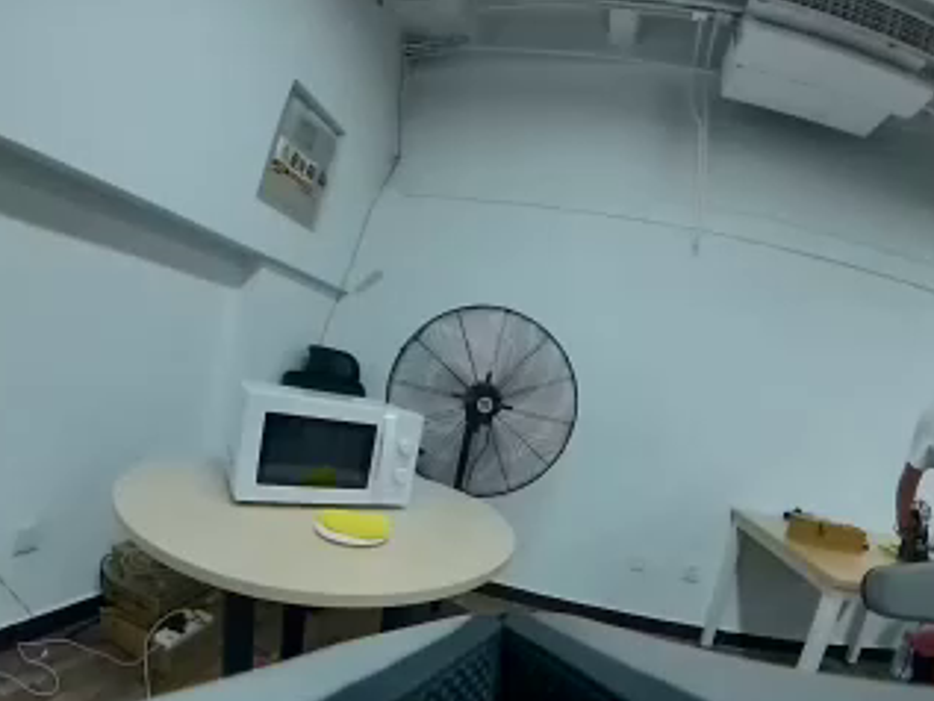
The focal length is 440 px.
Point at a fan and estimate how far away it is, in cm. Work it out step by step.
Pixel: (487, 381)
Edges: (447, 312), (525, 484)
Size in the image = sqrt((525 - 447)^2 + (484 - 312)^2) = 189 px
Real size ≈ 78.3 cm
Distance from the camera = focal length * real size / size in the image = 440 * 78.3 / 189 = 182.3 cm
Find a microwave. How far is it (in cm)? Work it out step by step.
Pixel: (304, 449)
Edges: (238, 440), (413, 466)
Size in the image = sqrt((413 - 238)^2 + (466 - 440)^2) = 177 px
Real size ≈ 42.6 cm
Distance from the camera = focal length * real size / size in the image = 440 * 42.6 / 177 = 105.9 cm
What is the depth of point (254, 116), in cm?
143.7
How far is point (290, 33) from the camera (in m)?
1.434
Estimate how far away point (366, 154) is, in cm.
222.2
